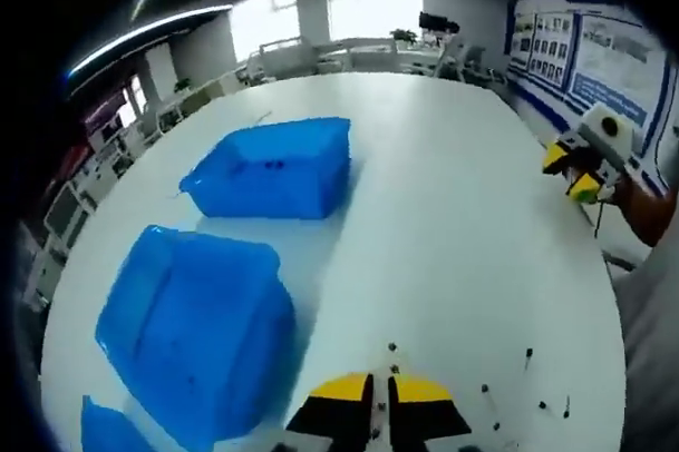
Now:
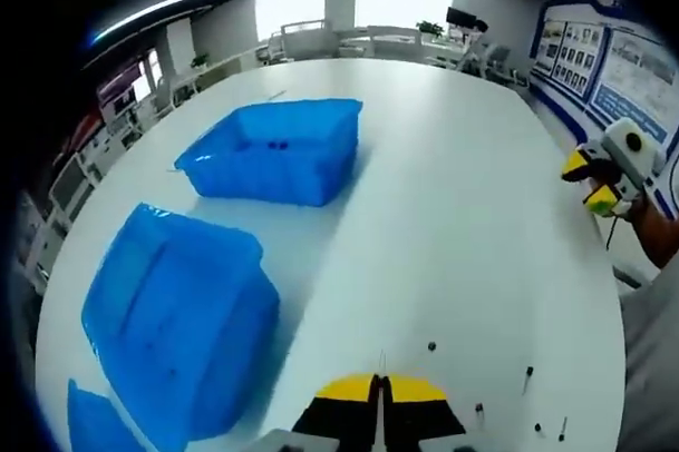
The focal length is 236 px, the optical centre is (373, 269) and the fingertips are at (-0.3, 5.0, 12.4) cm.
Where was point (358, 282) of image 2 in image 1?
[363, 285]
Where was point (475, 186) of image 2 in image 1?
[462, 188]
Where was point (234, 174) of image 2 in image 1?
[236, 193]
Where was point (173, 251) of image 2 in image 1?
[185, 267]
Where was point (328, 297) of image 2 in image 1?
[337, 301]
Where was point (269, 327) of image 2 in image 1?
[285, 333]
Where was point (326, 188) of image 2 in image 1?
[325, 202]
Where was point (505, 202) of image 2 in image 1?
[491, 200]
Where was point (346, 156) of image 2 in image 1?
[340, 170]
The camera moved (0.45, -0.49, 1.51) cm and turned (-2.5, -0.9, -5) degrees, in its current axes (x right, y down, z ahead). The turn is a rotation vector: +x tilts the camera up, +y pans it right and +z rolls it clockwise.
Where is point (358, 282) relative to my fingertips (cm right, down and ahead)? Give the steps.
Match in image 1: (363, 285)
Lens distortion: small
With the camera's turn undone = (363, 285) rotated by (2.5, 0.9, 5) degrees = (366, 274)
Parallax in x = 366 - 358 = 8 px, too small to triangulate
Depth by eye ≈ 15.2 cm
Right of the camera = (x - centre x) · depth / focal length = (358 - 373) · 15.2 / 236 = -1.0 cm
Down from the camera = (y - centre y) · depth / focal length = (282 - 269) · 15.2 / 236 = 0.8 cm
Offset = (right, down, depth) - fingertips = (-1.0, 0.8, 15.2) - (-0.3, 5.0, 12.4) = (-0.7, -4.2, 2.8) cm
Between the fingers? no
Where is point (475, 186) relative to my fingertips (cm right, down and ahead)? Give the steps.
Match in image 1: (462, 188)
Lens distortion: too large to triangulate
Depth by eye ≈ 20.6 cm
Right of the camera ≈ 10.0 cm
Down from the camera ≈ -8.2 cm
Offset = (right, down, depth) - fingertips = (10.0, -8.2, 20.6) - (-0.3, 5.0, 12.4) = (10.3, -13.2, 8.2) cm
Between the fingers? no
